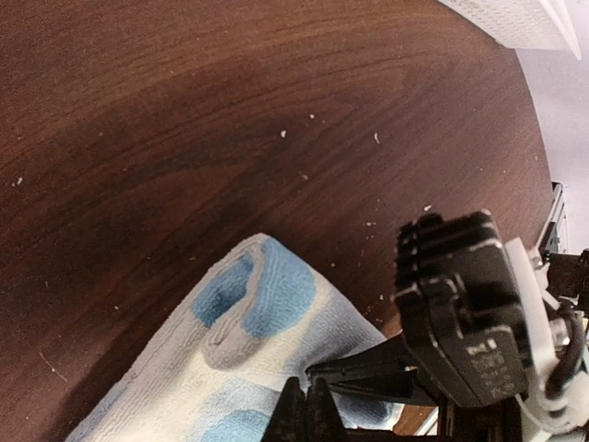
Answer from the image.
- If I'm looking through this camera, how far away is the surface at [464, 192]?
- approximately 248 mm
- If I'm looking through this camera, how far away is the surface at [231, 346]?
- approximately 113 mm
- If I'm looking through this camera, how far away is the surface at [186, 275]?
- approximately 134 mm
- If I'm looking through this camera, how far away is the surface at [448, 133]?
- approximately 234 mm
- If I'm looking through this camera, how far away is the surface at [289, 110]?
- approximately 157 mm
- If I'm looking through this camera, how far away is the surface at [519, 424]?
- approximately 85 mm
